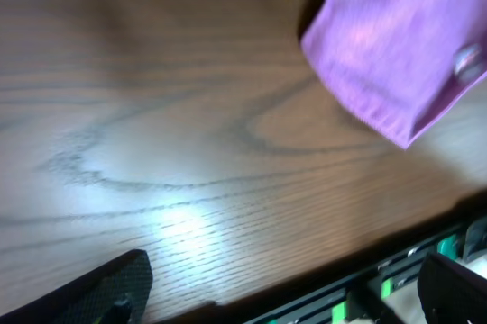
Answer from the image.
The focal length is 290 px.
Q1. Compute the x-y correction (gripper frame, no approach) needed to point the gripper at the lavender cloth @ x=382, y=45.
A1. Shift 8.1 centimeters to the right and 5.4 centimeters up.

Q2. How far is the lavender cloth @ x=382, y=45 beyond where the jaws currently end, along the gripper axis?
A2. 18.1 centimeters along the approach axis.

